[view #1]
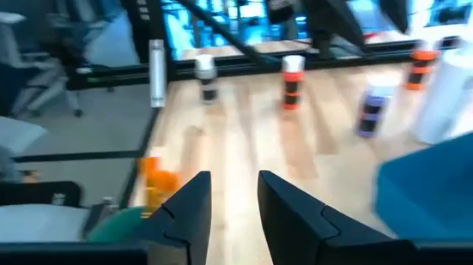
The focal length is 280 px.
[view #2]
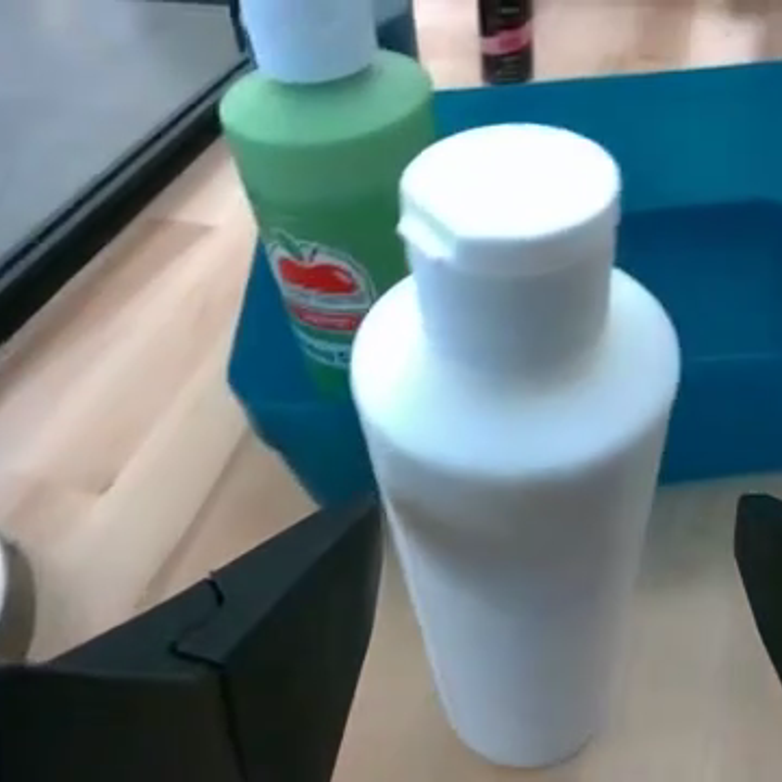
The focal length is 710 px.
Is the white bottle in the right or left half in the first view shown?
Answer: right
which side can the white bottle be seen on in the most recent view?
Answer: right
